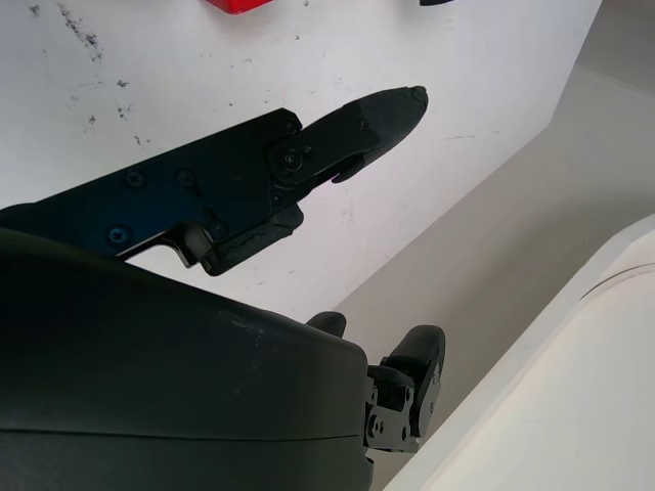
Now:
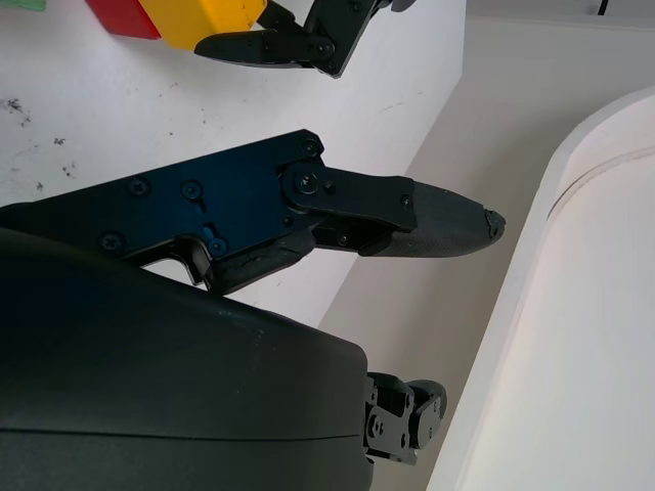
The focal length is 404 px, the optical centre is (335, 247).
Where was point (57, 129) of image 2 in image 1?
[124, 73]
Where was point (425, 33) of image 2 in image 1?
[521, 75]
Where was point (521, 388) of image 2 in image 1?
[495, 454]
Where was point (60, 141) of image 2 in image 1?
[123, 84]
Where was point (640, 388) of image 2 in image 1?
out of view
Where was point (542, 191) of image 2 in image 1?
[587, 270]
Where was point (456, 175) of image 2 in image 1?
[507, 223]
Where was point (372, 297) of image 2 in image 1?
[380, 312]
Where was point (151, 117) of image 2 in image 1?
[217, 84]
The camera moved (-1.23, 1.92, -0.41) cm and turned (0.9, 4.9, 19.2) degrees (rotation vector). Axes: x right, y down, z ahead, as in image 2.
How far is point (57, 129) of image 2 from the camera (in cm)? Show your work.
In image 1: (124, 73)
Lens distortion: small
Without the rotation = (124, 73) rotated by (-0.9, -4.9, -19.2) degrees = (32, 160)
Parallax in y = 160 - 129 = 31 px
Pixels from centre = 160 - 247 = -87 px
Depth = (focal length · move down - pixels from centre · move ahead) / parallax = (404 · 1.92 - (-87) · (-0.41)) / 31 = (775.68 - 35.67) / 31 = 740.01 / 31 = 23.9 cm
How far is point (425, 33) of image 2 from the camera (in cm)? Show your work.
In image 1: (521, 75)
Lens distortion: small
Without the rotation = (521, 75) rotated by (-0.9, -4.9, -19.2) degrees = (418, 43)
Parallax in y = 43 - 33 = 10 px
Pixels from centre = 43 - 247 = -204 px
Depth = (focal length · move down - pixels from centre · move ahead) / parallax = (404 · 1.92 - (-204) · (-0.41)) / 10 = (775.68 - 83.64) / 10 = 692.04 / 10 = 69.2 cm
